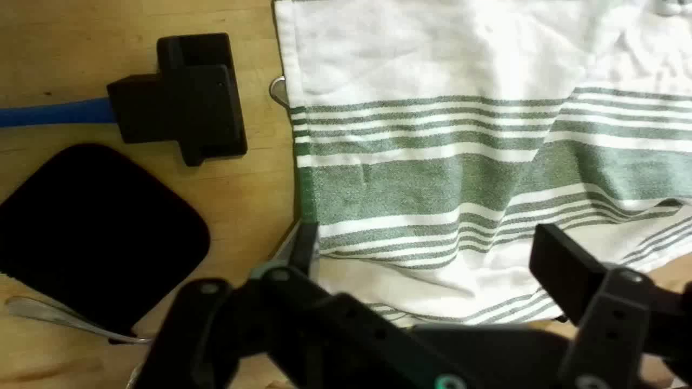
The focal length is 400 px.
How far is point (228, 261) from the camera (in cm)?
40.5
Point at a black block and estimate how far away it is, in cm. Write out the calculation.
Position in the image: (202, 108)
Endpoints: (163, 37), (186, 164)
Size in the image = sqrt((186 - 163)^2 + (164 - 37)^2) = 129 px
Actual size ≈ 9.4 cm
Depth = focal length * actual size / size in the image = 400 * 9.4 / 129 = 29.1 cm
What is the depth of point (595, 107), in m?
0.399
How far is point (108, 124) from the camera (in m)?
0.332
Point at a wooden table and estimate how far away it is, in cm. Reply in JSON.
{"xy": [254, 200], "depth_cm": 38.3}
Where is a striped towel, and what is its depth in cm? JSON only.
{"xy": [406, 178], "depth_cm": 38.8}
